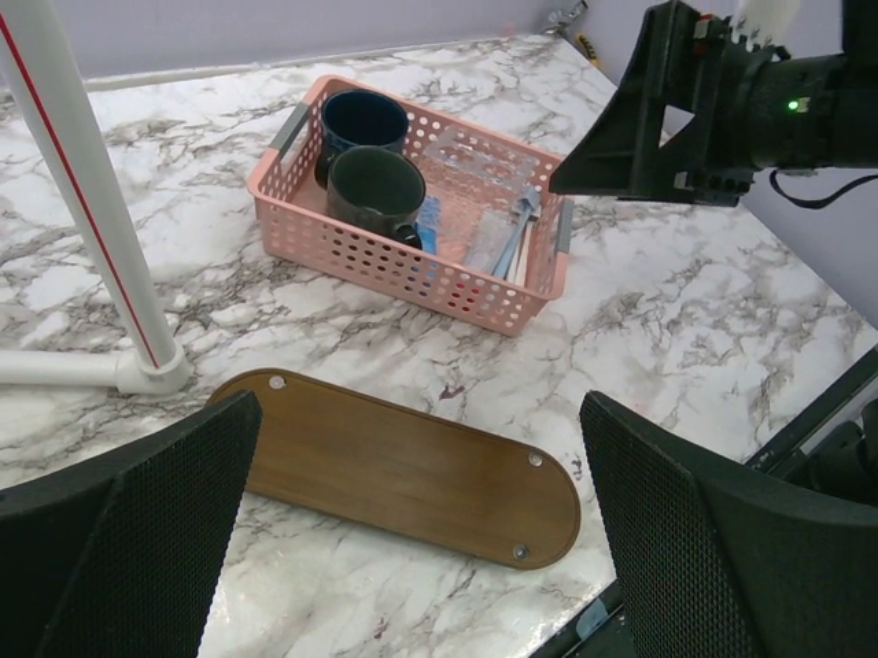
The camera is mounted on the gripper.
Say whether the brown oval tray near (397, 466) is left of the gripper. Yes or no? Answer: yes
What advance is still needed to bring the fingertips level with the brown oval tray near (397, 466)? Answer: 111 millimeters
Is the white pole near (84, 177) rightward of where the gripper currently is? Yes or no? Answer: no
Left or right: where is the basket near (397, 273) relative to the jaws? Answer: left
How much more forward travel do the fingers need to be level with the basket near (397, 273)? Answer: 289 millimeters
